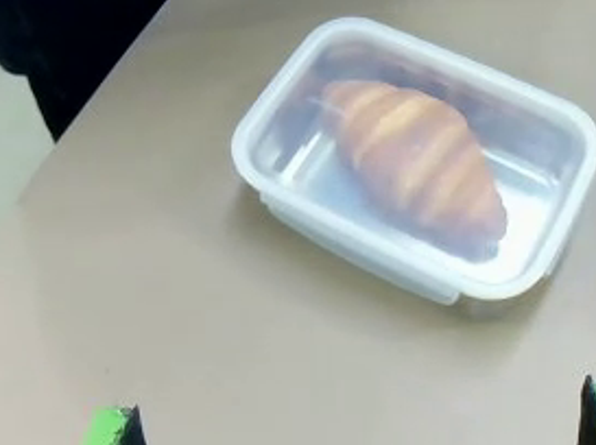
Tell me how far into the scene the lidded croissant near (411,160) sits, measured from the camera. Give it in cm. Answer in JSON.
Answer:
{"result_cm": 45.5}
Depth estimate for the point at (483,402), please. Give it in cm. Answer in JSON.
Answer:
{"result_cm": 42.1}
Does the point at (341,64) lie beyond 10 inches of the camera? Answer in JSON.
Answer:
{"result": true}
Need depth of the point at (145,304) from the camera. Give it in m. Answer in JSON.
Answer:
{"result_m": 0.473}
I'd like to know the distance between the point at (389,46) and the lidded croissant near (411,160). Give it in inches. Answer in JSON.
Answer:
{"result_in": 3.0}
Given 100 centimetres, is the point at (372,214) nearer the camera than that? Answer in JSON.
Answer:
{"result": true}
